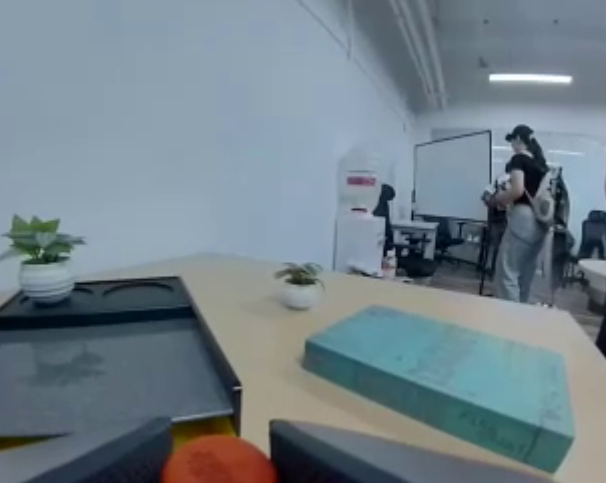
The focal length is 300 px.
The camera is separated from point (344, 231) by 228.5 cm.
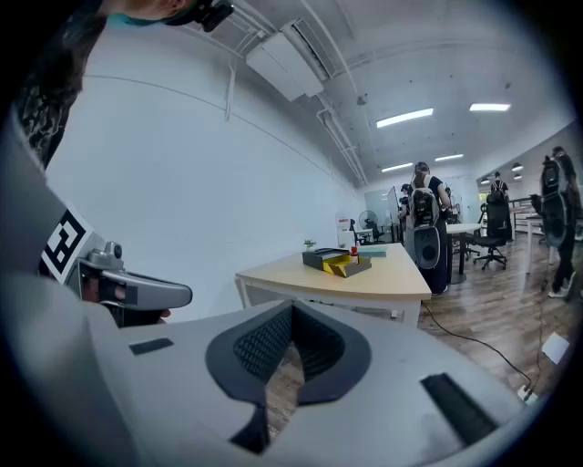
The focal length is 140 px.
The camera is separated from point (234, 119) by 107.2 cm.
